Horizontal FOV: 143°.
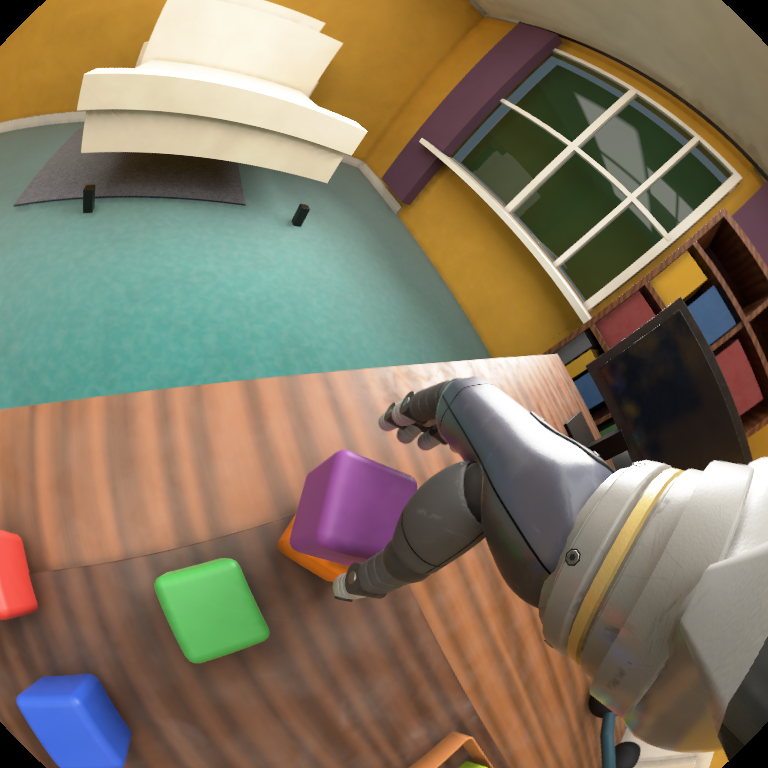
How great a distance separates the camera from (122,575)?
14.3 cm

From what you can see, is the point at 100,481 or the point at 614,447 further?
the point at 614,447

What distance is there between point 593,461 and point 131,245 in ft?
5.695

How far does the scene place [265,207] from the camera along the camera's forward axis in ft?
5.716

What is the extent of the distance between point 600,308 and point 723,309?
968mm

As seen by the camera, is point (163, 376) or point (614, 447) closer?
point (614, 447)

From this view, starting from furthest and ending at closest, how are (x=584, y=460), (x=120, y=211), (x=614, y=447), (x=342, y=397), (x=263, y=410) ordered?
1. (x=120, y=211)
2. (x=614, y=447)
3. (x=342, y=397)
4. (x=263, y=410)
5. (x=584, y=460)

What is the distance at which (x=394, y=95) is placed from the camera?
7.975 feet

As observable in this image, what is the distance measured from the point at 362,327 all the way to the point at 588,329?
118.9 cm

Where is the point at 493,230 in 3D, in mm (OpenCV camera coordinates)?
(889, -1246, 2182)

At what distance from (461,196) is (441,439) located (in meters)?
2.803

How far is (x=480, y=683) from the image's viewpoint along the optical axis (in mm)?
246

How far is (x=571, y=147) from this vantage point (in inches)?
58.29

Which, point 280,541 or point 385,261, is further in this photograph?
point 385,261

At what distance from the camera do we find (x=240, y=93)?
33.34 inches

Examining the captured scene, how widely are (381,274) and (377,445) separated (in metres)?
1.889

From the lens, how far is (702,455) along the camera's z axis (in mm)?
478

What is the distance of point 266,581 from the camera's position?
211mm

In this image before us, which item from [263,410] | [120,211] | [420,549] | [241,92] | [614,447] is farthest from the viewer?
[120,211]

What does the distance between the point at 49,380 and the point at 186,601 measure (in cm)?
113.7

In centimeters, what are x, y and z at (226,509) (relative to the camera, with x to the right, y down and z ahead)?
(-13.9, 11.1, 23.3)

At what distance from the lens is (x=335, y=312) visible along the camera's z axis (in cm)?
158.6

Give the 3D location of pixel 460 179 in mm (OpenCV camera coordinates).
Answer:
(693, -1852, 2309)
